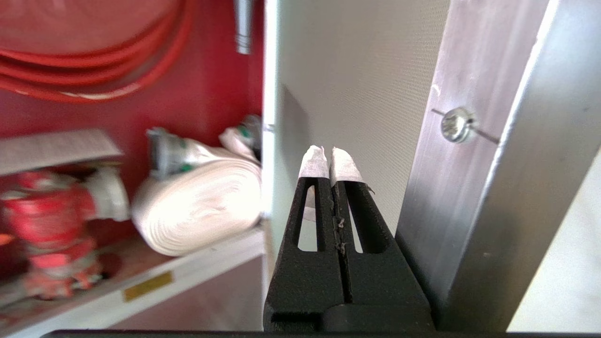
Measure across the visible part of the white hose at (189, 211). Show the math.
Physical size ≈ 26.5 cm
Edge pixels: (153, 249), (243, 158)
Size in pixels = √((243 − 153)² + (249 − 158)²) = 128 px
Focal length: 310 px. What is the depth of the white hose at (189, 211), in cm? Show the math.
Depth = focal length × physical size / size in pixels = 310 × 26.5 / 128 = 64.2 cm
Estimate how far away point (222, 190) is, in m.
0.69
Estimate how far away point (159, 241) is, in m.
0.63
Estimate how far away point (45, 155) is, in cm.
44.5
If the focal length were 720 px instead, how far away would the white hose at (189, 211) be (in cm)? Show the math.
Depth = focal length × physical size / size in pixels = 720 × 26.5 / 128 = 149.1 cm
